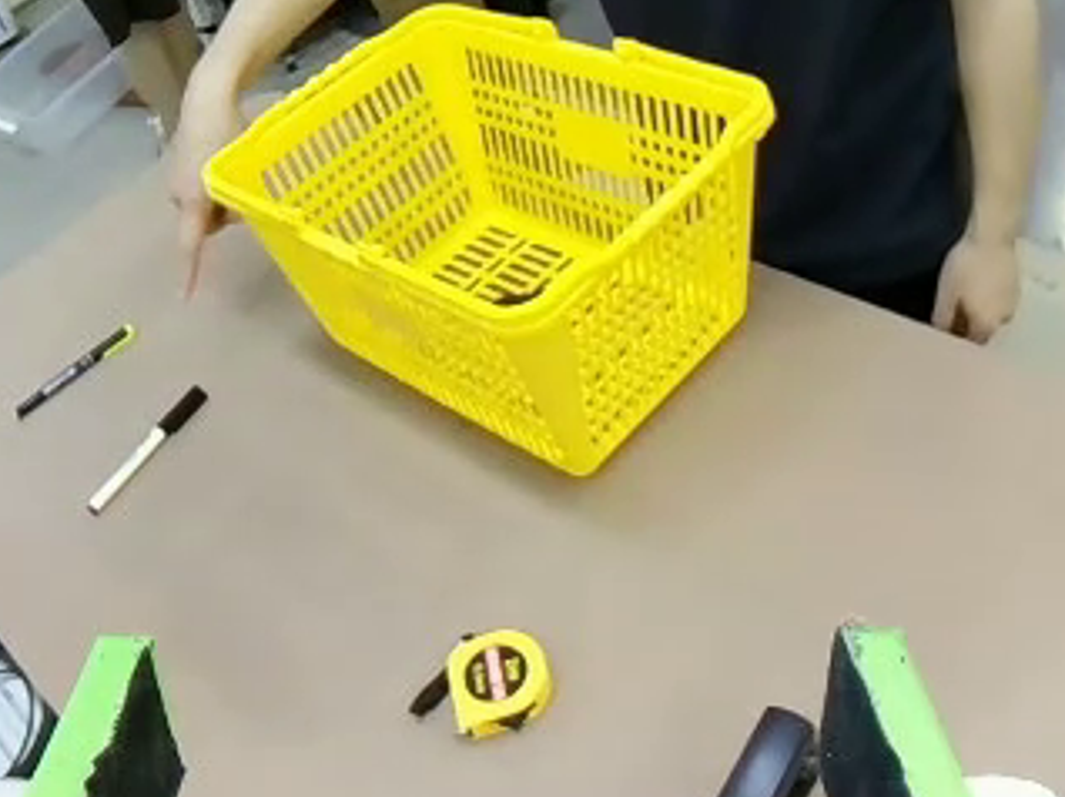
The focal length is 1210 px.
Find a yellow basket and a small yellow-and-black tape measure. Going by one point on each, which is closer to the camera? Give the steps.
Yellow basket: pixel (504, 209), depth ≈ 103.5 cm
Small yellow-and-black tape measure: pixel (497, 678), depth ≈ 68.5 cm
Compare the depths: 68.5 < 103.5
Closer: small yellow-and-black tape measure
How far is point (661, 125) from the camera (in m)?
0.846
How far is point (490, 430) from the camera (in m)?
0.831
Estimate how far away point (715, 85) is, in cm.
77.9
